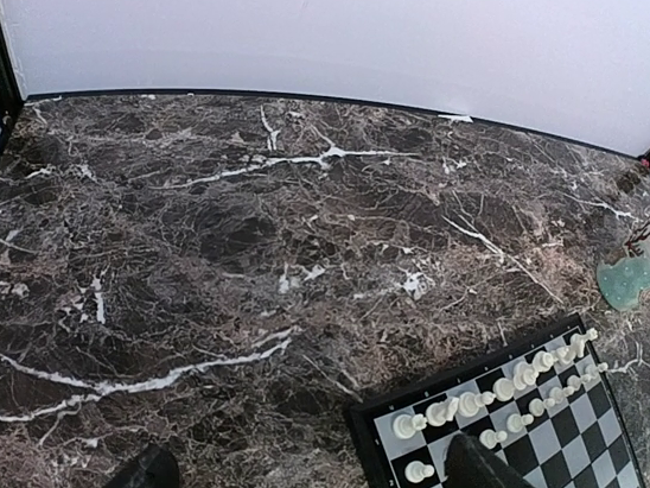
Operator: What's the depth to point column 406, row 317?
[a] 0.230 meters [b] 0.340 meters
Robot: b
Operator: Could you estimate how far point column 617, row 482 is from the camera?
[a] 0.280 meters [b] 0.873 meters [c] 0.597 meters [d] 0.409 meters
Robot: a
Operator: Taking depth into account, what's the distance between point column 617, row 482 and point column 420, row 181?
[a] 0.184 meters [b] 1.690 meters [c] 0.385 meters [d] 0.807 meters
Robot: c
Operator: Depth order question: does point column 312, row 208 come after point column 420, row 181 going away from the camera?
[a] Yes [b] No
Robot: b
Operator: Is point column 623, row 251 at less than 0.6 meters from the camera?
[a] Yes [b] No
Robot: a
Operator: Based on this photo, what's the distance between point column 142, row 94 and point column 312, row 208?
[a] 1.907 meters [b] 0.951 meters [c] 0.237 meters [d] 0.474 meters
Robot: c
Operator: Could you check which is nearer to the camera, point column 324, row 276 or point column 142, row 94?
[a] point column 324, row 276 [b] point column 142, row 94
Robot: a
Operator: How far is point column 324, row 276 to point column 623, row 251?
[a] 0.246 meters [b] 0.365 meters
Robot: b
